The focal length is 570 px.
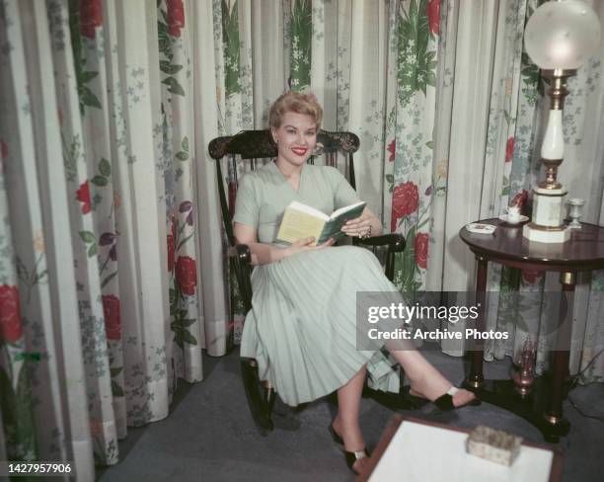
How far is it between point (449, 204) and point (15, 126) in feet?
5.64

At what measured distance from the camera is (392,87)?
95.4 inches

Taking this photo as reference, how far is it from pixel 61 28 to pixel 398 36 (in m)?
1.38

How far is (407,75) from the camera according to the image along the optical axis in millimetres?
2307

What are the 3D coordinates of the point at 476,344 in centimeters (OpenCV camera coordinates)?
(72, 43, 234)

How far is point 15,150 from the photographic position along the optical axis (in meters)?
1.37

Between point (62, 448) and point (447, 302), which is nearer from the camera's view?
point (62, 448)

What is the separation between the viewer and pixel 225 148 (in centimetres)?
216

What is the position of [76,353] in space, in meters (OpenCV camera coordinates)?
(-0.63, 0.31, 1.57)

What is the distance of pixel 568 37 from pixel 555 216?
58 cm

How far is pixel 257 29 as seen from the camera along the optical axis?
2461mm

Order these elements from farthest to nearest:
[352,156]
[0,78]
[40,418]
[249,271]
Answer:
[352,156], [249,271], [40,418], [0,78]

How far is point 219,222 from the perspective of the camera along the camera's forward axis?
2.46 meters

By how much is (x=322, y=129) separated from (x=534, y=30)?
0.85m

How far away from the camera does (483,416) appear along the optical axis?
208 cm

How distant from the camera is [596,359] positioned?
2307mm

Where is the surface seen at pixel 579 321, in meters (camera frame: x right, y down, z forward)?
(1.13, 0.33, 2.31)

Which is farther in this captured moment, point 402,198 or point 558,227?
point 402,198

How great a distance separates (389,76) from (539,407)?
4.77 feet

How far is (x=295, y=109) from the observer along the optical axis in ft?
6.57

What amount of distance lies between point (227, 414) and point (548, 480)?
1244 mm

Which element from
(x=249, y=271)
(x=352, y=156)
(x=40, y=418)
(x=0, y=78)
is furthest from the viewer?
(x=352, y=156)

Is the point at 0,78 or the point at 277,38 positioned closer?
the point at 0,78
